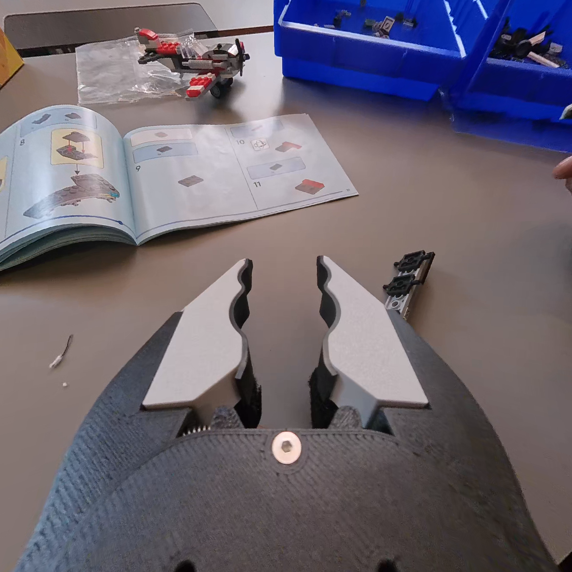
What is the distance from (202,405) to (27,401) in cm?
14.9

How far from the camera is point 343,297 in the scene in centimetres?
10.0

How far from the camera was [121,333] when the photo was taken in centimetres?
15.7

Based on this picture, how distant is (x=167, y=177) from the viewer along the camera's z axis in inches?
8.16

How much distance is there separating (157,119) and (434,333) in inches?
12.89

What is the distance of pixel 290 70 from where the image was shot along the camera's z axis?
290mm

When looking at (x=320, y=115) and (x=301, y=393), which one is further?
(x=320, y=115)

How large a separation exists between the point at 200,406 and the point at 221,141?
0.830ft

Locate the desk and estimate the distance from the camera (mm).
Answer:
[433,192], 235 mm

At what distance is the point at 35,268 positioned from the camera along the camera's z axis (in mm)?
171

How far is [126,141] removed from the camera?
0.738ft

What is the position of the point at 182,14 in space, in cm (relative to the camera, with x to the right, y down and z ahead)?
(-15.3, -40.1, 35.4)

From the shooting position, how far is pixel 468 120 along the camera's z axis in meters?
0.289

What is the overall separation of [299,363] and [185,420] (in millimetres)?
105

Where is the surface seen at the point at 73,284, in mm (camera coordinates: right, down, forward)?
(-149, -1, 168)

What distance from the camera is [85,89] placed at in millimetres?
255

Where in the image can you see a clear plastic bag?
(111, 74)

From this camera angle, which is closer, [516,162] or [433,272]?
[433,272]
